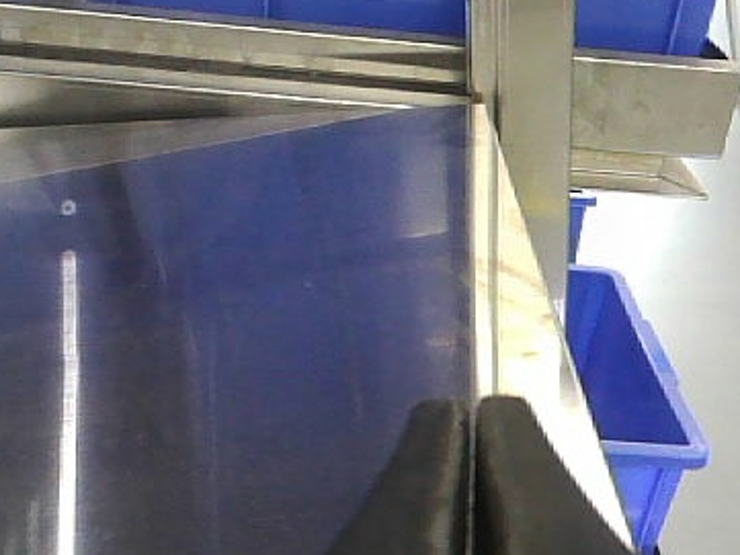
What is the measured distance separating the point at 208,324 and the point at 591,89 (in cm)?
35.9

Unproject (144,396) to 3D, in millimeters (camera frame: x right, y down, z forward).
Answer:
(-82, 43, 382)

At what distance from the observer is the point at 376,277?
0.45 metres

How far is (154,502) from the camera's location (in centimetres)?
33.3

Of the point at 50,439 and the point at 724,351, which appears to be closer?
the point at 50,439

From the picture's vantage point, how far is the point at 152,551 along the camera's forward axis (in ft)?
1.03

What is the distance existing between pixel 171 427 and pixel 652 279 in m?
1.66

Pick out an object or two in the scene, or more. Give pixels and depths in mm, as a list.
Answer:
- small blue crate [628,377]: 1185 mm

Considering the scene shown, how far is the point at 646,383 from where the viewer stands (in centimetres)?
111.4

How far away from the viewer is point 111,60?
0.67 m

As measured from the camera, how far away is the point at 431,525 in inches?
3.46

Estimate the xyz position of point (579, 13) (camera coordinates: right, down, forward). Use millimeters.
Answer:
(146, -186, 692)

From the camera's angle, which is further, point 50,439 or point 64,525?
point 50,439

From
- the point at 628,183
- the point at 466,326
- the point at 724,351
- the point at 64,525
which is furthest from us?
the point at 724,351

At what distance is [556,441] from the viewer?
0.34m

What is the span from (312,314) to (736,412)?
4.217 feet

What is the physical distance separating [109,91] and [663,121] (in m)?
0.36

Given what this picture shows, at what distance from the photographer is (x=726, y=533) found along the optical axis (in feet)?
4.39
